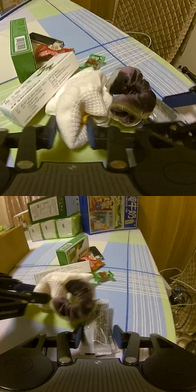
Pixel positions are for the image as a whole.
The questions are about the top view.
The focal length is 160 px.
<question>Could you estimate how much farther the white sock seen at (82, 94) is from the camera than the surface at (112, 160) in cm? A rough figure will do. Return JSON.</question>
<answer>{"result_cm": 8}</answer>
<question>Report the depth value at the surface at (50, 50). [cm] A rough figure will do. Return JSON.</question>
<answer>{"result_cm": 25}</answer>
<question>what is distance of the surface at (189, 24) to the camera
[cm] A rough figure will do. Return JSON.</question>
<answer>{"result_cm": 53}</answer>
<question>Say the depth of the surface at (119, 33). [cm] A rough figure will do. Return JSON.</question>
<answer>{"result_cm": 34}</answer>
